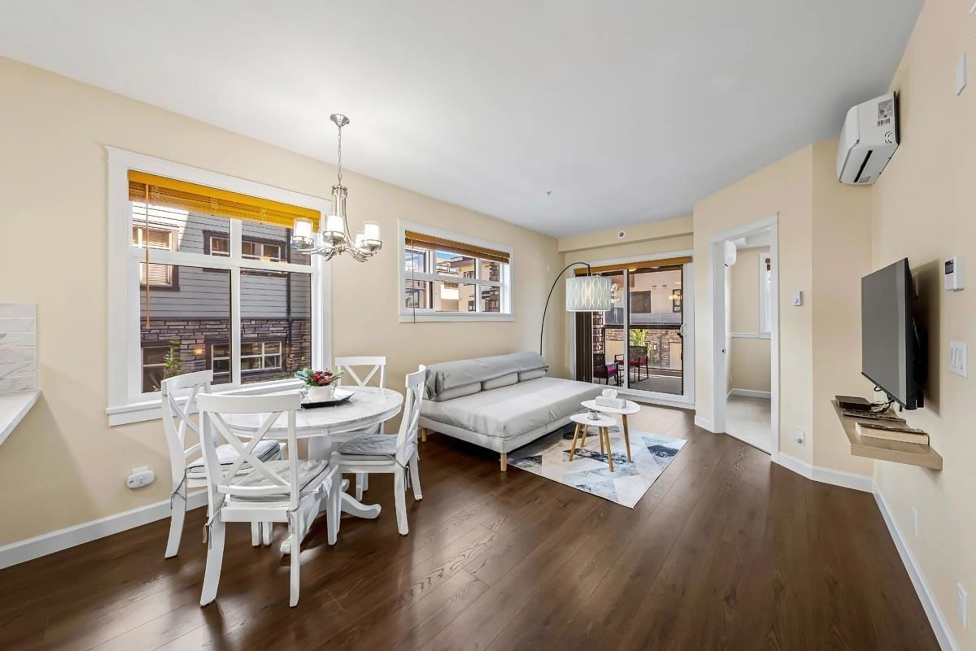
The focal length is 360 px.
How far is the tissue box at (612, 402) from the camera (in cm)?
330.7
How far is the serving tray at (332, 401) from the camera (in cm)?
219.3
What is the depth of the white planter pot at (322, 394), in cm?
220.3
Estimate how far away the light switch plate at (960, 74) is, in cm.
131.9
